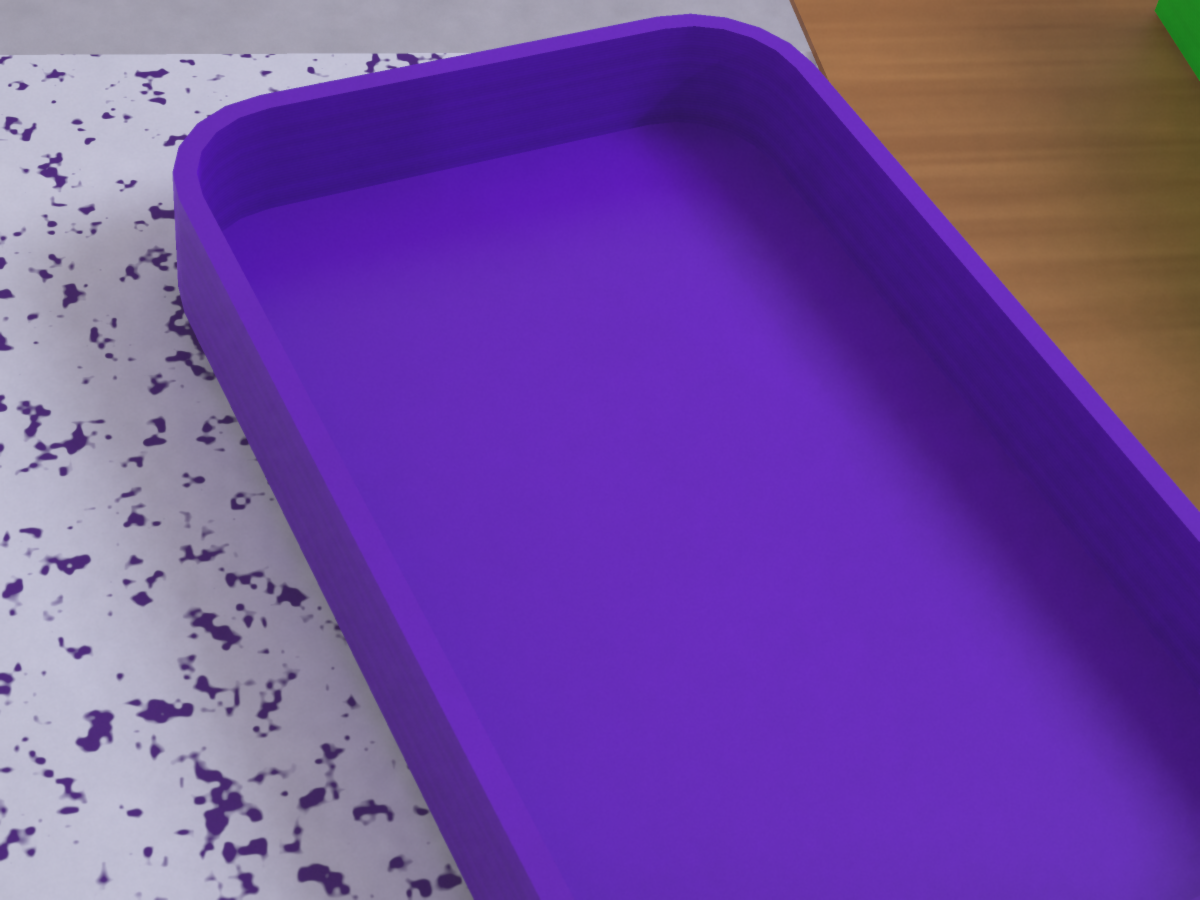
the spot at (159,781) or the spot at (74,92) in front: The spot at (159,781)
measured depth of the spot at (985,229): 390 mm
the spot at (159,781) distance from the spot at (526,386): 96 mm
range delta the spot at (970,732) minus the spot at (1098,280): -81 mm
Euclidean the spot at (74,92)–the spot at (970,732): 215 mm
